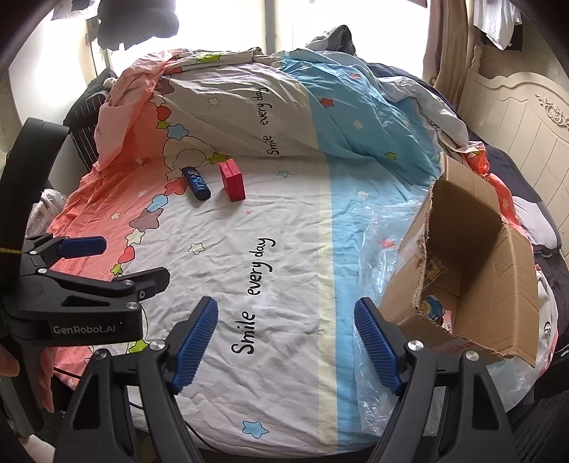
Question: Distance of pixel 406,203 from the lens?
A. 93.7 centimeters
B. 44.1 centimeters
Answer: B

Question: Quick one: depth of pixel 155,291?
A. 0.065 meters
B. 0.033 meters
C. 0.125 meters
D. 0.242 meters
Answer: C

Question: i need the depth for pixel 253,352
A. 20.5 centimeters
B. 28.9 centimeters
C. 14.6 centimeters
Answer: B

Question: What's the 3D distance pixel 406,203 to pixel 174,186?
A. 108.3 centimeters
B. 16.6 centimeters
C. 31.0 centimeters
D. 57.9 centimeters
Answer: D

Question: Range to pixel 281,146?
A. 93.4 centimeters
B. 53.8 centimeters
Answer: B

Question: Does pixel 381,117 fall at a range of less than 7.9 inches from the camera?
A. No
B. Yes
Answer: A

